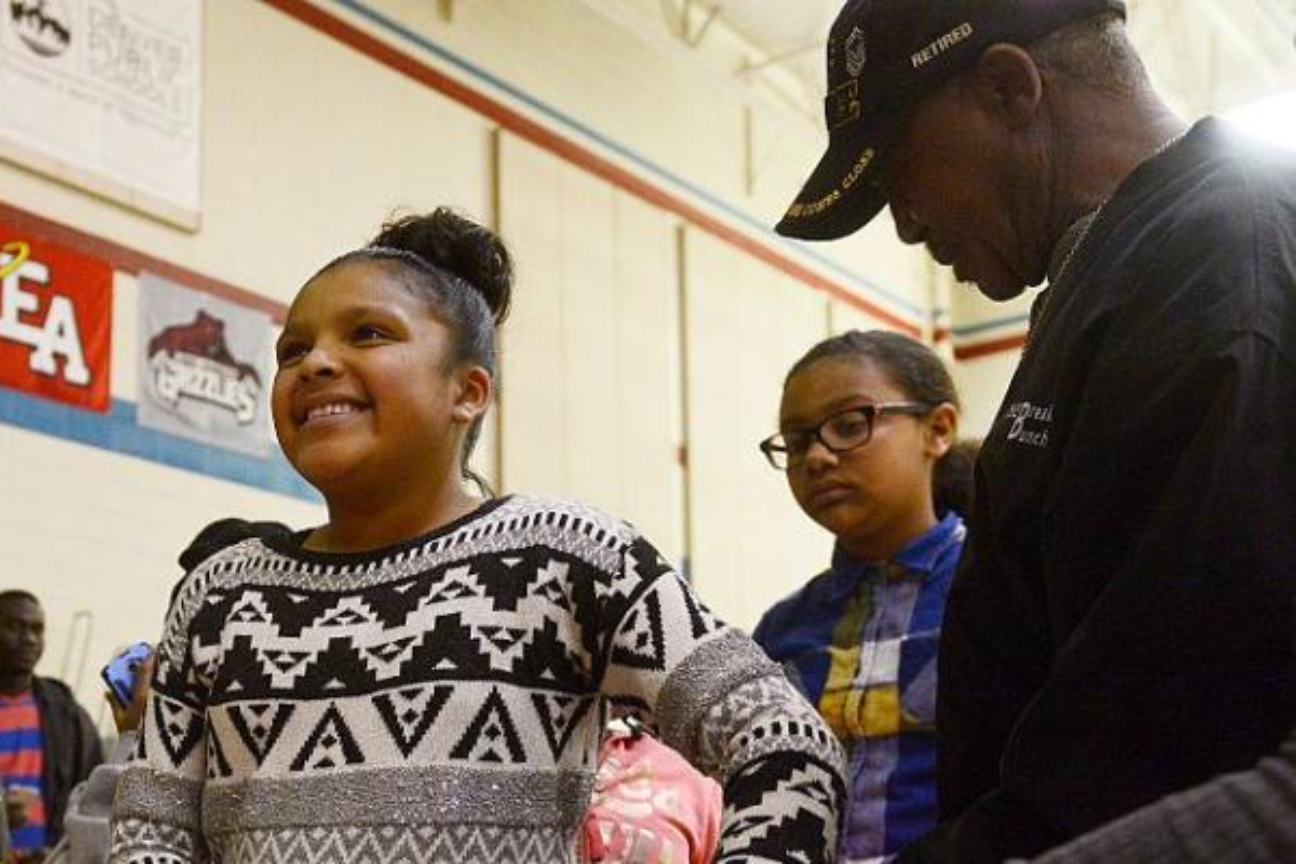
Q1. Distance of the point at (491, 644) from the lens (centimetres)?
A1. 167.7 centimetres.

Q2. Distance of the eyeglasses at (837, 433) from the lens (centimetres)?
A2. 259.4 centimetres.

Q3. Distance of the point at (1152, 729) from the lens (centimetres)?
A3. 126.6 centimetres.

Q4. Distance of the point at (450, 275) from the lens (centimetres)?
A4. 191.9 centimetres.

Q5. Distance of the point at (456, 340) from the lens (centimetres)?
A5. 187.4 centimetres.

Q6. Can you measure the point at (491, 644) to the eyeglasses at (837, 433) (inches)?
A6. 40.3 inches.

